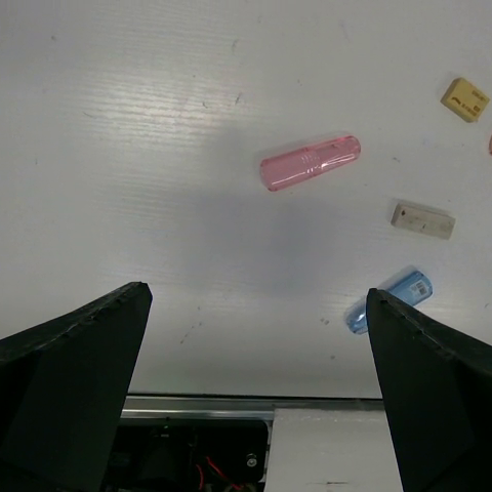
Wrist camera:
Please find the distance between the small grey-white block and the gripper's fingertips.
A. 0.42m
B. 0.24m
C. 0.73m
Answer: B
